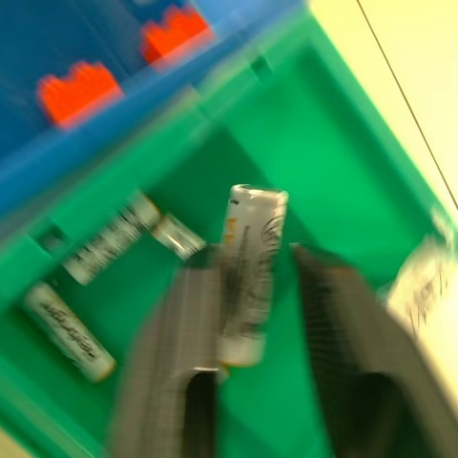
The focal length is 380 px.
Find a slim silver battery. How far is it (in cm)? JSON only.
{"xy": [251, 273], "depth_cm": 9.9}
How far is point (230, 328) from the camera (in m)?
0.100
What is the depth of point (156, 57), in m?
0.171
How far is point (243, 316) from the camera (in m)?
0.100
